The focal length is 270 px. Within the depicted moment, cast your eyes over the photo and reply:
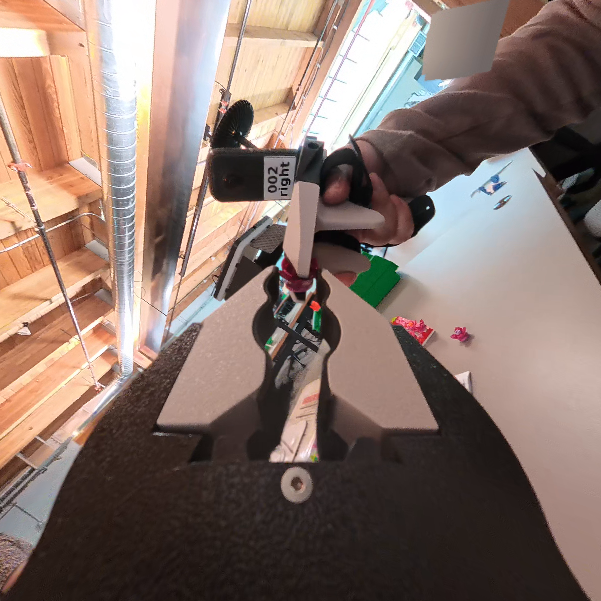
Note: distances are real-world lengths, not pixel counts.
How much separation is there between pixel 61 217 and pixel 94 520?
397.5 centimetres

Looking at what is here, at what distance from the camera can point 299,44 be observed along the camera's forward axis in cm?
431.5

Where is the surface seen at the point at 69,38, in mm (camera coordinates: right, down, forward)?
(-1470, -1660, 1662)

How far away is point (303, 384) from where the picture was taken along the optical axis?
0.893 metres

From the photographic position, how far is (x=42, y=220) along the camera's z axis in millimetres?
2256

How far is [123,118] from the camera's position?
184.0 centimetres

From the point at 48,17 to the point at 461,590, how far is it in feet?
9.433

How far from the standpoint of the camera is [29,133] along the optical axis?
213.5 centimetres

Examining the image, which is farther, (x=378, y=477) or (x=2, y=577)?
(x=2, y=577)

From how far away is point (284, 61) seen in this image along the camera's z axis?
15.725 ft

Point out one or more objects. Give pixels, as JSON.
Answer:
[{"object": "small pink printed packet", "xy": [412, 328]}]

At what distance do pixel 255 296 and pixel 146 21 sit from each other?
8.915 ft

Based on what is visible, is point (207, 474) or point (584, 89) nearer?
point (207, 474)

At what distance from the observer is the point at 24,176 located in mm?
1787

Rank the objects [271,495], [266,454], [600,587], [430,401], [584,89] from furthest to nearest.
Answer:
[266,454]
[584,89]
[600,587]
[430,401]
[271,495]

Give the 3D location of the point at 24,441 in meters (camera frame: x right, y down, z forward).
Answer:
(-5.026, 2.577, 4.784)

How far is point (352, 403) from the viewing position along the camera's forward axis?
0.069m
